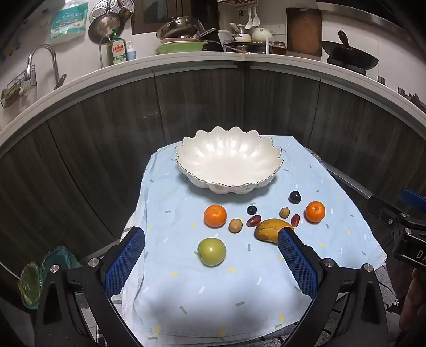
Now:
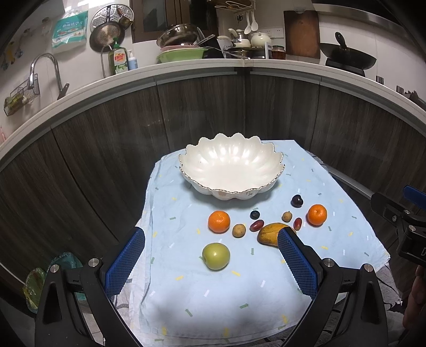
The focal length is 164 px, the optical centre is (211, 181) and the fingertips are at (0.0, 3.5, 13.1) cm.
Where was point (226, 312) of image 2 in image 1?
[221, 310]
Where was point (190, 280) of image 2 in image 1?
[185, 276]
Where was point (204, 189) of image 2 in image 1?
[200, 183]
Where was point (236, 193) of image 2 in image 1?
[233, 187]
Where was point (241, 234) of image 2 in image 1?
[238, 230]
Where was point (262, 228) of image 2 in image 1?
[259, 224]
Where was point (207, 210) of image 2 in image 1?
[202, 204]
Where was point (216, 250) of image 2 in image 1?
[211, 245]
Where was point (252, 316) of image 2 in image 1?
[248, 315]
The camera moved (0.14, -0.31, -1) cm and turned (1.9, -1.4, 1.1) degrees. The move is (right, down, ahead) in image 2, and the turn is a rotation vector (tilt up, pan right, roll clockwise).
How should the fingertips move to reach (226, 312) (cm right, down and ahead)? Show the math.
Same point in image 1: (221, 310)
Lens distortion: too large to triangulate
Depth ≈ 19.7 cm
Right of the camera ≈ 2.3 cm
Down from the camera ≈ 20.7 cm
Offset = (right, down, depth) - fingertips = (2.3, 20.7, 19.7) - (0.0, 3.5, 13.1) = (2.3, 17.2, 6.6) cm
Between the fingers? no
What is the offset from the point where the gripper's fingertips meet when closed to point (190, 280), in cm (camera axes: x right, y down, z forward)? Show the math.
Same point in image 1: (185, 276)
Lens distortion: too large to triangulate
Depth ≈ 24.7 cm
Right of the camera ≈ -3.6 cm
Down from the camera ≈ 17.2 cm
Offset = (right, down, depth) - fingertips = (-3.6, 17.2, 24.7) - (0.0, 3.5, 13.1) = (-3.6, 13.7, 11.6) cm
Between the fingers? no
